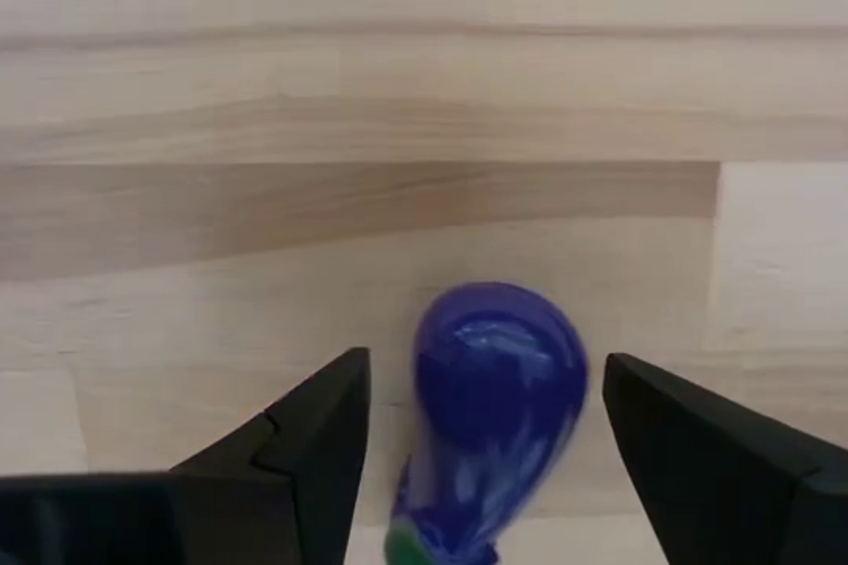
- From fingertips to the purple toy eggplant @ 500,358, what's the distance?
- Roughly 1.3 centimetres.
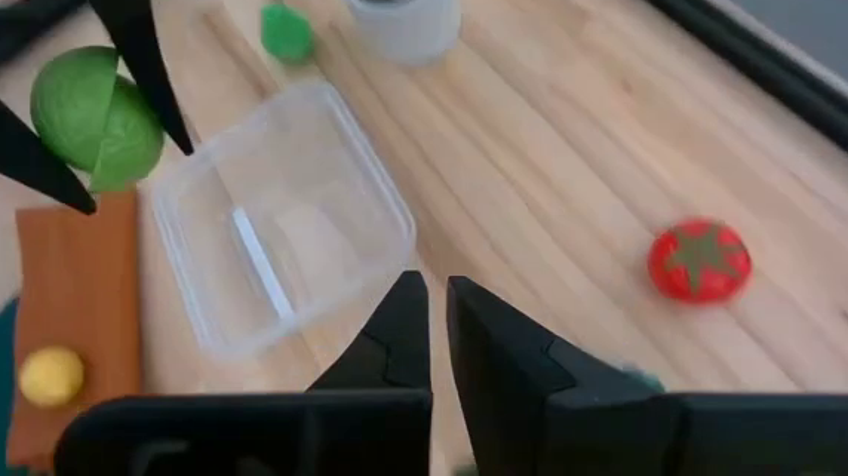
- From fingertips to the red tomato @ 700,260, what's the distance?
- Roughly 25.1 centimetres.
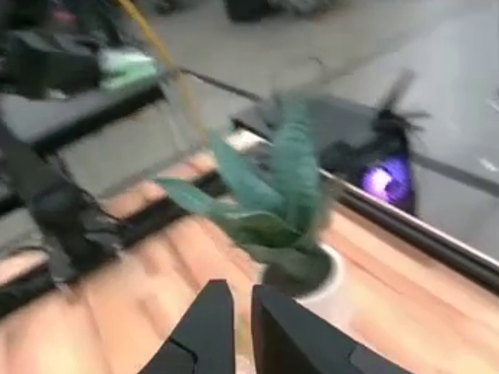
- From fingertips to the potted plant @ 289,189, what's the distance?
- Roughly 36.6 centimetres.
